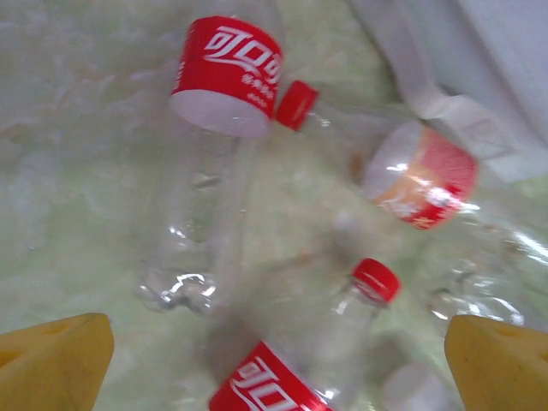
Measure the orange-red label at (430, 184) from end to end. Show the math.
Real size ~ 5.6 cm
Edge pixels: (406, 221), (457, 146)
Size in pixels = sqrt((457 - 406)**2 + (221 - 146)**2) = 91 px
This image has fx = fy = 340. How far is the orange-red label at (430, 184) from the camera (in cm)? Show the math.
Distance from the camera = focal length * real size / size in pixels = 340 * 5.6 / 91 = 20.9 cm
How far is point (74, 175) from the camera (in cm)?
21.2
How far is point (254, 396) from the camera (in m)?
0.171
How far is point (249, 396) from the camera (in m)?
0.172
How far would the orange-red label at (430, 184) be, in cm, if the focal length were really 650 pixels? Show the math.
Distance from the camera = focal length * real size / size in pixels = 650 * 5.6 / 91 = 40.0 cm
